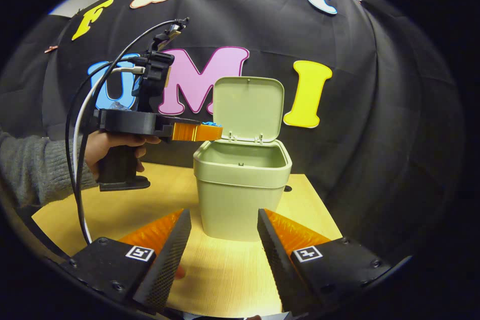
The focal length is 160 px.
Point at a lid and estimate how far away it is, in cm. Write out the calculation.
Pixel: (248, 96)
Edges: (213, 106), (282, 111)
Span in the image = sqrt((282 - 213)**2 + (111 - 106)**2) = 69 px
Real span ~ 19.2 cm
Distance from the camera = focal length * real span / span in the image = 160 * 19.2 / 69 = 44.5 cm
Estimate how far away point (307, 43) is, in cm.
43.2
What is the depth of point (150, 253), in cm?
6.3
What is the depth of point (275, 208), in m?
0.309
